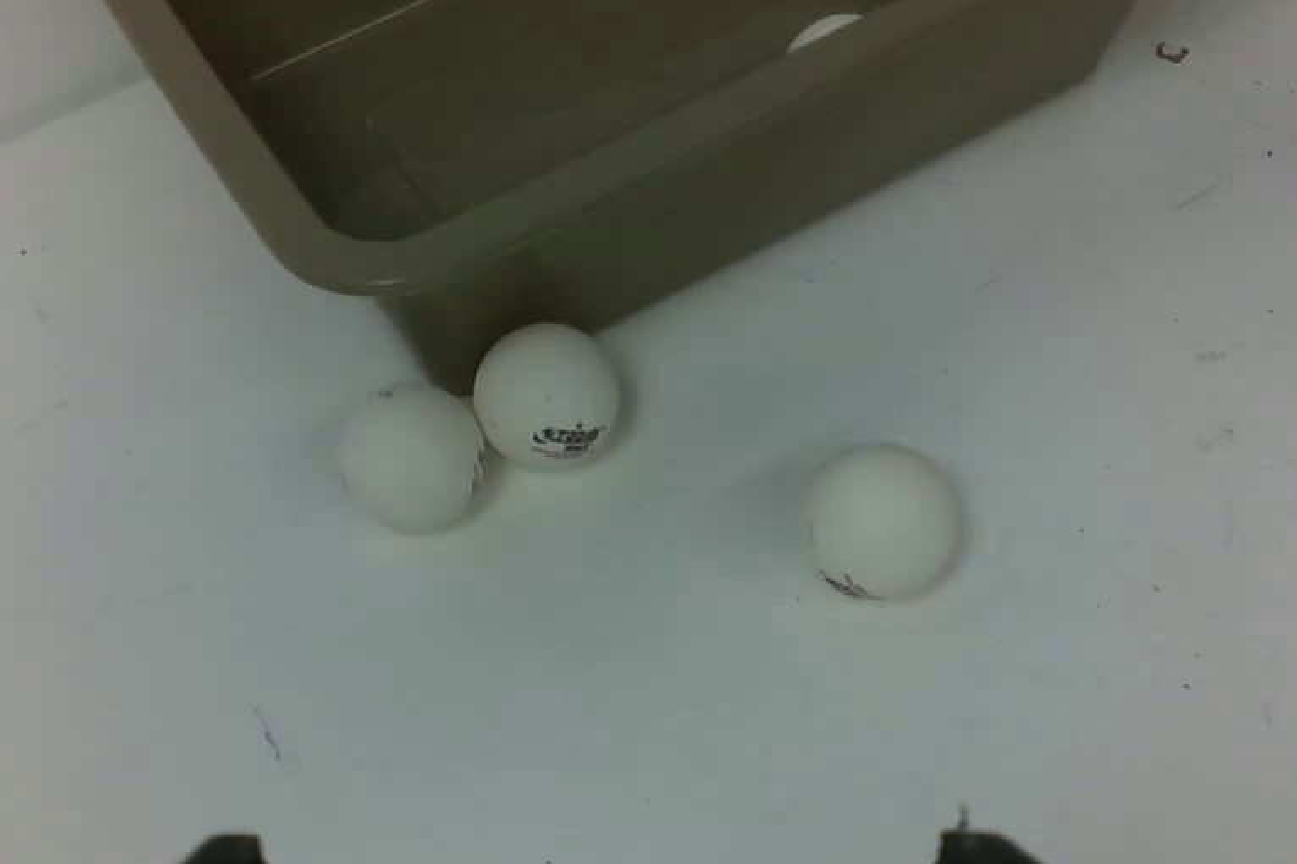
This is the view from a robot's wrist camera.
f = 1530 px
Looking through the camera, the white table tennis ball located at 883,509 is about 37.1cm away.
Width-wise, the white table tennis ball located at 883,509 comes in at 3.8cm.
The direct distance between the taupe-brown bin located at 513,119 and the white table tennis ball located at 883,509 works out to 21.1cm.
